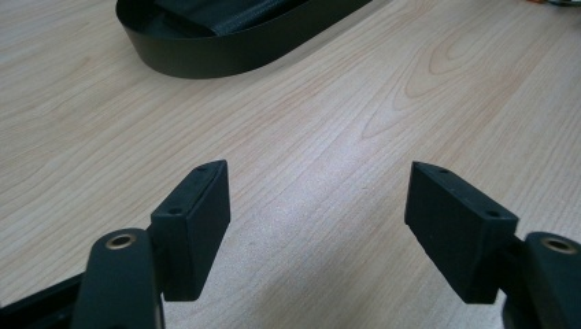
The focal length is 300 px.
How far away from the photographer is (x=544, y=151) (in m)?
0.15

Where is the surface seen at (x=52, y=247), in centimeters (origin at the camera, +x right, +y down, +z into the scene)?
(-11.5, 4.0, 14.3)

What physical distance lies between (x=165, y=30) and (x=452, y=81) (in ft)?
0.76

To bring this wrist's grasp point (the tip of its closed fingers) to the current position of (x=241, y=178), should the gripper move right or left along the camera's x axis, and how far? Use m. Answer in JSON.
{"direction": "left", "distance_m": 0.036}

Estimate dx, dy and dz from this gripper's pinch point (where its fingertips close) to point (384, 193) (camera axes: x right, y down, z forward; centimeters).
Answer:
(3.7, 0.7, 3.3)

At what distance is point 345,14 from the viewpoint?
24.7 centimetres

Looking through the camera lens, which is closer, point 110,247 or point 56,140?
point 110,247

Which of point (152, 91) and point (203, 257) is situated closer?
point (203, 257)

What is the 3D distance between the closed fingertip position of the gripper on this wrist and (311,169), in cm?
4.6

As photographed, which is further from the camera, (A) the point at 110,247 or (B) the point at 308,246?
(B) the point at 308,246

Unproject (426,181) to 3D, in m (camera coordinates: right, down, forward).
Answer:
(0.040, 0.005, 0.088)

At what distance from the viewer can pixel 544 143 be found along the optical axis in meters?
0.16

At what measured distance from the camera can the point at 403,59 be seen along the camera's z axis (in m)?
0.21

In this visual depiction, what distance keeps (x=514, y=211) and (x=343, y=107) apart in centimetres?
10.3

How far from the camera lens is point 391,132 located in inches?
6.70

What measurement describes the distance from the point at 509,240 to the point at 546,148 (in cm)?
12.6

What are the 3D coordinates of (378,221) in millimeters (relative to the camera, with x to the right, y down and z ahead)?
(41, 26, 138)

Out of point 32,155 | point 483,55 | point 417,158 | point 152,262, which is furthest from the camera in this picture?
point 483,55

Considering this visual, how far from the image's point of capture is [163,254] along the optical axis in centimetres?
6.8

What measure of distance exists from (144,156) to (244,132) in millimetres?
60

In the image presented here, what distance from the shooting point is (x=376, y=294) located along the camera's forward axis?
0.12 m

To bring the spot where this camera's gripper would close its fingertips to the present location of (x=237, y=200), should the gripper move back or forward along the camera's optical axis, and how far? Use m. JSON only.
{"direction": "forward", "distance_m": 0.037}

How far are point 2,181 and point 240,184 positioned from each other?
0.459 feet

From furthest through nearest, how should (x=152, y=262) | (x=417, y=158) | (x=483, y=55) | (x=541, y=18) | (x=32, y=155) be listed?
(x=541, y=18) → (x=483, y=55) → (x=32, y=155) → (x=417, y=158) → (x=152, y=262)

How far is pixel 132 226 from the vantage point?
14.6 cm

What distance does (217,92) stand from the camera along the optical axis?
203mm

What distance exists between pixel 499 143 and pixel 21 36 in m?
0.39
